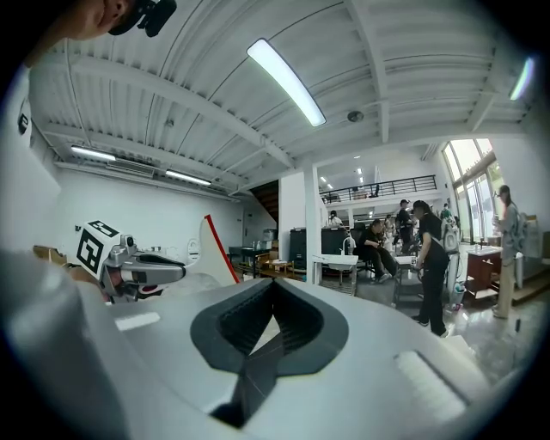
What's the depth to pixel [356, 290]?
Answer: Approximately 1.88 m.
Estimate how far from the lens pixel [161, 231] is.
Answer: Approximately 3.23 m.
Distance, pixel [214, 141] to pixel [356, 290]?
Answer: Approximately 3.75 m.
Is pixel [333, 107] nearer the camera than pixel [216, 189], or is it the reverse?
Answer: Pixel [333, 107].
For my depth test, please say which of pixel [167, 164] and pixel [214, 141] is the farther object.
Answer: Pixel [167, 164].
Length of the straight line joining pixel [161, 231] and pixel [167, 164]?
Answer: Approximately 2.01 m.
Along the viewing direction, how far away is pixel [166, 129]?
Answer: Approximately 1.60 m.
